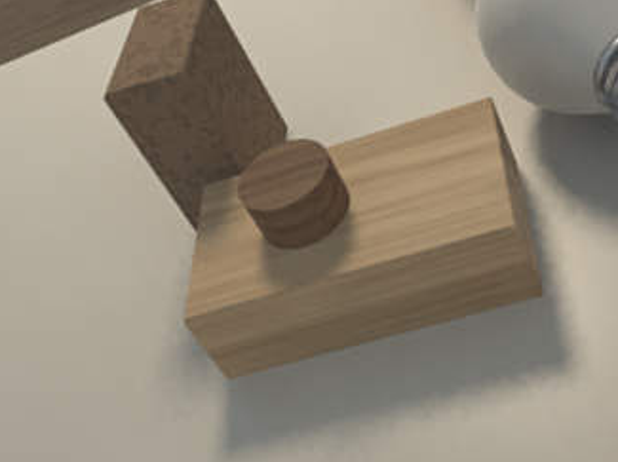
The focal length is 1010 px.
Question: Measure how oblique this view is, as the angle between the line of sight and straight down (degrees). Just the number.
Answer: 50

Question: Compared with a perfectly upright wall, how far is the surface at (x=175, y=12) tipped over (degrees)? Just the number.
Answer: 90

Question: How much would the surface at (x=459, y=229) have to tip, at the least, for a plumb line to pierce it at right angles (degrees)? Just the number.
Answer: 1

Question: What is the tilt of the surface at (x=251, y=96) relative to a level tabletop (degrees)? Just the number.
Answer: 90

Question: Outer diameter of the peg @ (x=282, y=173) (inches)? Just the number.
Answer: 1.0

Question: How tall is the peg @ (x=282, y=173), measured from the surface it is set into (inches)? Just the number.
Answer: 0.6

